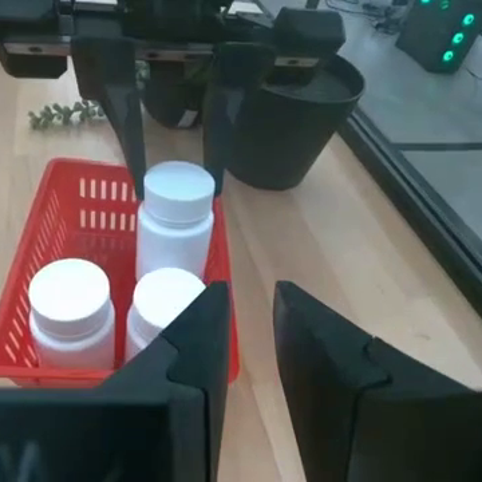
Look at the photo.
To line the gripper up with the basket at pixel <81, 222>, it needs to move 4.0 inches left.
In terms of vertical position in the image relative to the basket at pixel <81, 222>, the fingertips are further down.
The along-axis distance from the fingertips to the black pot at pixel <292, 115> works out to 9.5 inches.
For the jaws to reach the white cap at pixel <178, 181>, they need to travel 1.0 inches left, 0.3 inches up and 4.6 inches forward.
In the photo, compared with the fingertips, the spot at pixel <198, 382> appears lower.
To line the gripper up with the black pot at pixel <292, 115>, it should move 2.0 inches right and 1.1 inches up.
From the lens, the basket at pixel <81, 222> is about 12.2 inches away.
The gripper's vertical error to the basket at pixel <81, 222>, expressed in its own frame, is 1.6 inches down.
